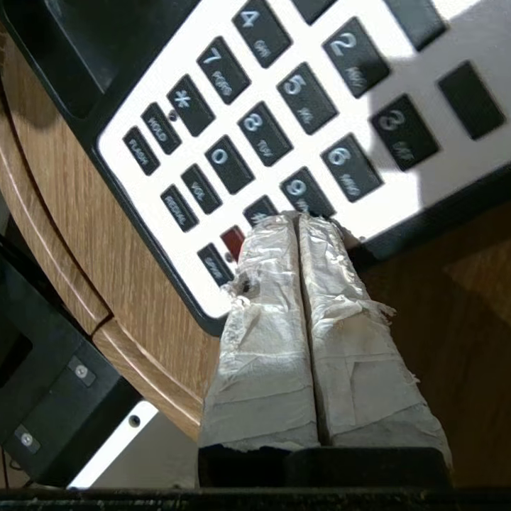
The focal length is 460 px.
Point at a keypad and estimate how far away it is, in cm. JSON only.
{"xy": [301, 93], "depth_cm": 10.9}
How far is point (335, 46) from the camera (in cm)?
10.1
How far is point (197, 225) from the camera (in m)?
0.145
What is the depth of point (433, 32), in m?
0.090
